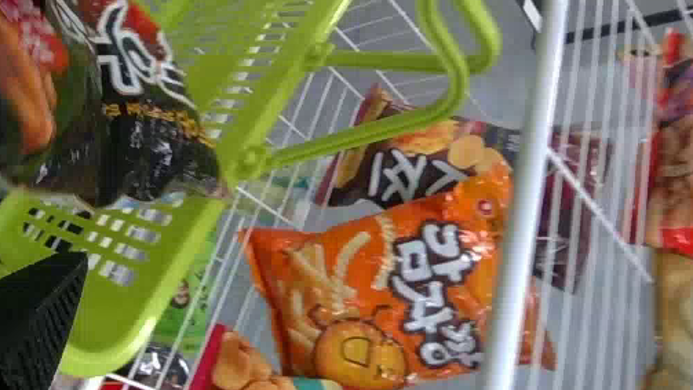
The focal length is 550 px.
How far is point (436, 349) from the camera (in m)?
0.43
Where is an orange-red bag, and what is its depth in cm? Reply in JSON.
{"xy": [380, 299], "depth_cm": 42.7}
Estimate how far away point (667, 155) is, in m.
0.35
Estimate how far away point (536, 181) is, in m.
0.22
